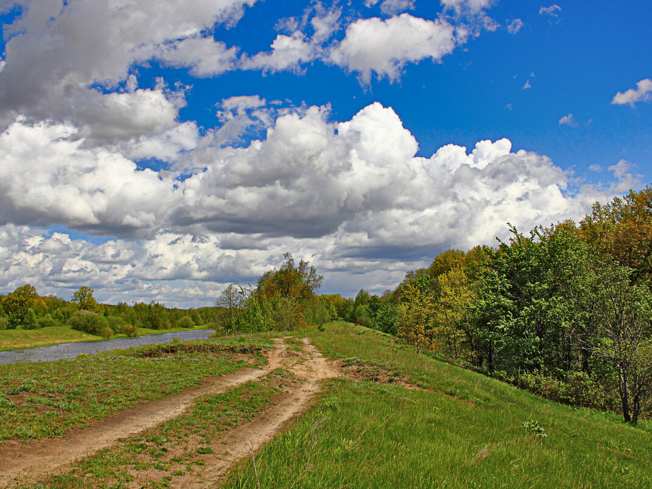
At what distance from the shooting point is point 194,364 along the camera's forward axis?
56.6 feet

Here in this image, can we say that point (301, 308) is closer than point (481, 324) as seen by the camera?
No

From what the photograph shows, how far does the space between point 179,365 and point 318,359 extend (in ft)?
29.7

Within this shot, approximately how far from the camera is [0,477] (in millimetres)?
5748

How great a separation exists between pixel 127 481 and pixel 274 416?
5.59 metres

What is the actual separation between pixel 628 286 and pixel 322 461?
772 inches

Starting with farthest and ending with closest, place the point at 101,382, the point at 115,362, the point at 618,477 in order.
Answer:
the point at 115,362 → the point at 101,382 → the point at 618,477

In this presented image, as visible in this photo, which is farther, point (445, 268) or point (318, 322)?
point (318, 322)

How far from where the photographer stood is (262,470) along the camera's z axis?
5.87m

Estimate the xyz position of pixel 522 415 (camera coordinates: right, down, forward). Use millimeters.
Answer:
(7228, 6355, 13124)

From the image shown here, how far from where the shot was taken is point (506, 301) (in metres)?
25.0

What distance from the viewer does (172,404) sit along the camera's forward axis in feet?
36.4

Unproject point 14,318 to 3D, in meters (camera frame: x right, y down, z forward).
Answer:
(-71.02, 17.07, 77.99)

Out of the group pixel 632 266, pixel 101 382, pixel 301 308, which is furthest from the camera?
pixel 301 308

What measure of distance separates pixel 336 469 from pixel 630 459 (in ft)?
30.9

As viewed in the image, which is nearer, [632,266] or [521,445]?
[521,445]

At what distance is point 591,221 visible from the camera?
1401 inches

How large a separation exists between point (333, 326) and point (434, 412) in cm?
4542

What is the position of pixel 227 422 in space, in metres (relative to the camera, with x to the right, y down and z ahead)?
(-2.81, 5.03, 9.80)

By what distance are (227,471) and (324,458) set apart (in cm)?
185

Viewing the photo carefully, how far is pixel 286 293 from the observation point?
219 ft

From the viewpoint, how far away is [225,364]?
18.1 m

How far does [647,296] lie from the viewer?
19.3 meters
